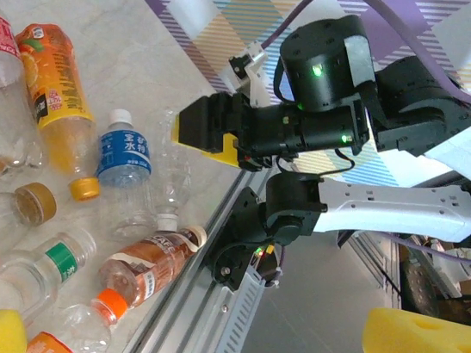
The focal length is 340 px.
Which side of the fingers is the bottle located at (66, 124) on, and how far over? The left-right offset of the bottle located at (66, 124) with respect to the end effector is 13.0 cm to the left.
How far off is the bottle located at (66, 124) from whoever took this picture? The picture puts the bottle located at (66, 124) at a depth of 35.4 cm.
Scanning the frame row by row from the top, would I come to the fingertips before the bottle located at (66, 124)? No.
